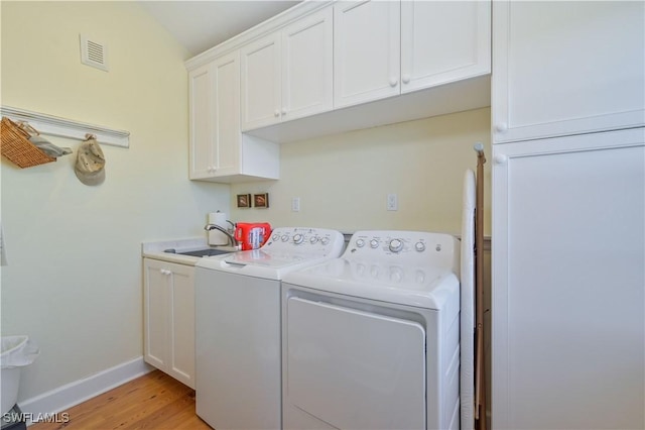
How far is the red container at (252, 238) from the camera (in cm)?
213.7
